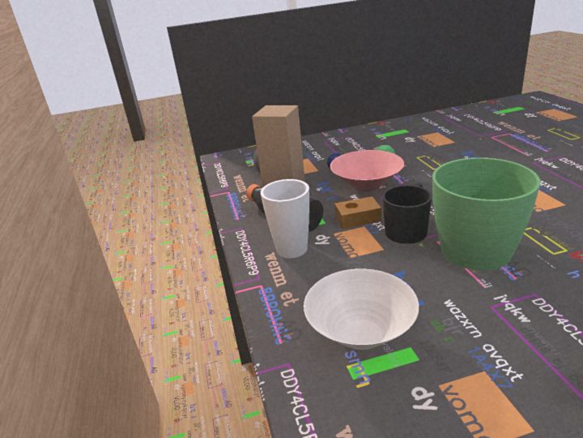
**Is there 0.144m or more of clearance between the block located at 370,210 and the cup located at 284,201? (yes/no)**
No

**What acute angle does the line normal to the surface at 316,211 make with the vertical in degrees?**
90°

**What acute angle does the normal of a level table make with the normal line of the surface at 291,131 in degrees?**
89°

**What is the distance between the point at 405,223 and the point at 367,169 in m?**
0.247m

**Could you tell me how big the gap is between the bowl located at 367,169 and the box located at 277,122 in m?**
0.054m

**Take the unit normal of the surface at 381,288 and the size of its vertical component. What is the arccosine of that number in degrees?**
51°

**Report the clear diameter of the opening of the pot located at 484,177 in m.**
0.122m

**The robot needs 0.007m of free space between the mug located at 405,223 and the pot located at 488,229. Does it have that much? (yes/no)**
Yes

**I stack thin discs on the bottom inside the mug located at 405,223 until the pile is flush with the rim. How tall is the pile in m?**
0.056m

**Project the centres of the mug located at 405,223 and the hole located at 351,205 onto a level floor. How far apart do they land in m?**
0.094m

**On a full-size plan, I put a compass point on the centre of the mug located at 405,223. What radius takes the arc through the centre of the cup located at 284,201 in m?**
0.179m

